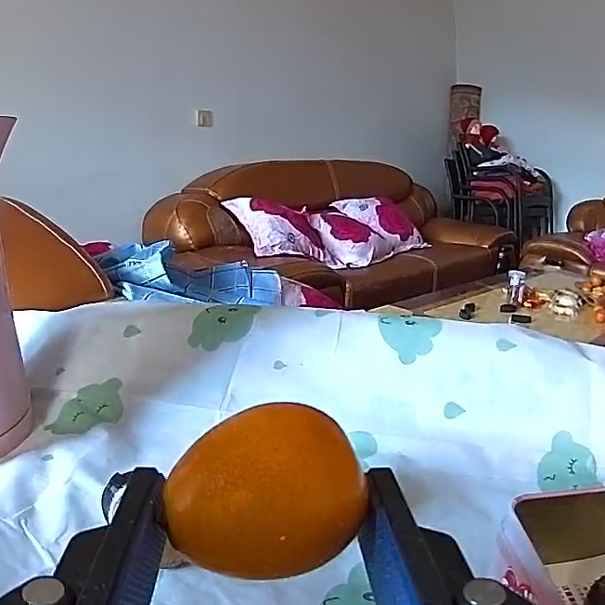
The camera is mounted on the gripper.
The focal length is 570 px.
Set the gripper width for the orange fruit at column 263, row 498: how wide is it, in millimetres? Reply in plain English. I'd say 38 millimeters.
